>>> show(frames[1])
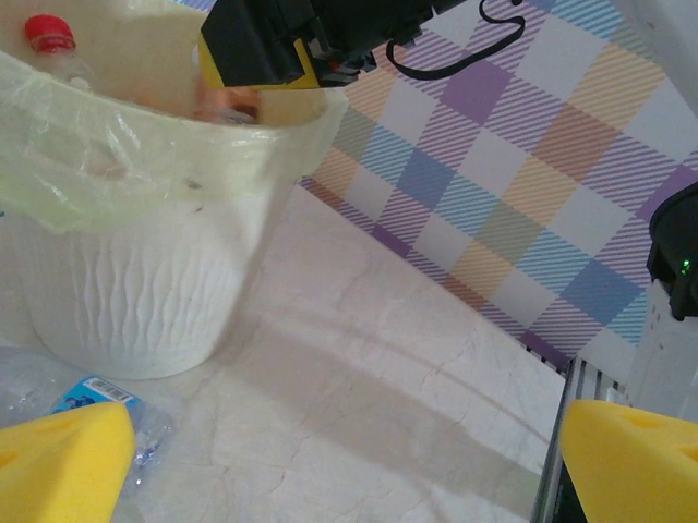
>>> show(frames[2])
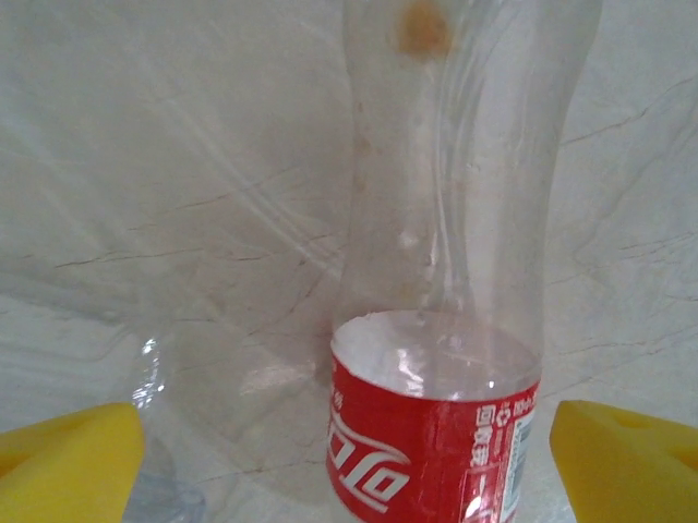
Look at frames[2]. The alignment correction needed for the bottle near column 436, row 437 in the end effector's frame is 0.023 meters right and 0.015 meters down.
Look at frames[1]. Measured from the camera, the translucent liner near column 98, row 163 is 0.244 meters away.
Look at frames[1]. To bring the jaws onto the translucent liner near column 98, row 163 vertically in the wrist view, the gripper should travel 0.016 meters up.
